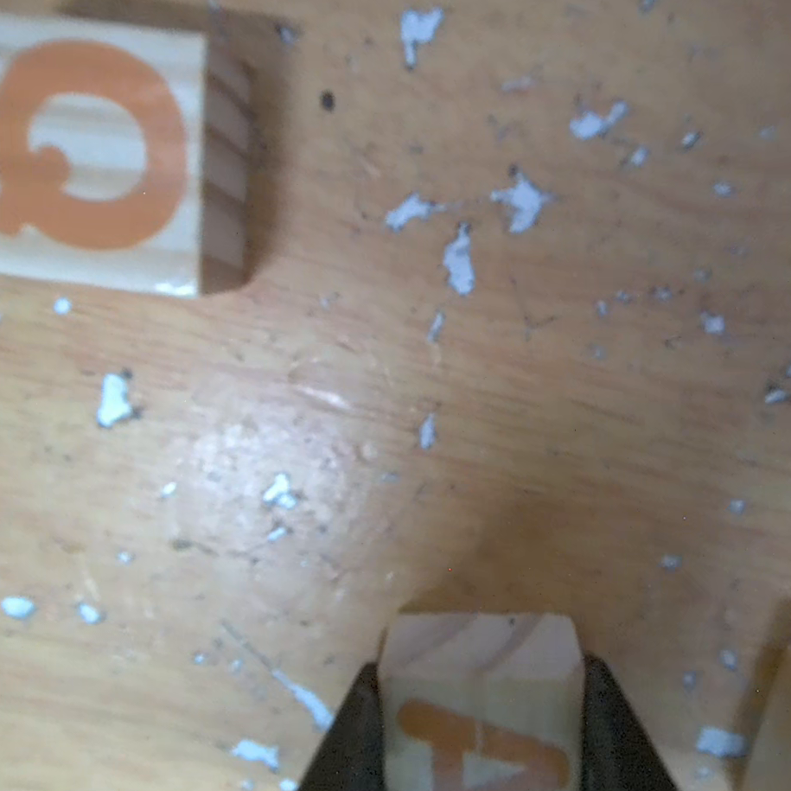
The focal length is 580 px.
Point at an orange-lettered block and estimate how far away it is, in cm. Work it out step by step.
Pixel: (481, 678)
Endpoints: (385, 736), (579, 736)
Span in the image = 579 - 385 = 194 px
Physical span: about 2.7 cm
Depth = focal length * physical span / span in the image = 580 * 2.7 / 194 = 8.1 cm
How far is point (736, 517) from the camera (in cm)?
9.1
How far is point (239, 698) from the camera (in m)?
0.10
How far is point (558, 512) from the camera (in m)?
0.09
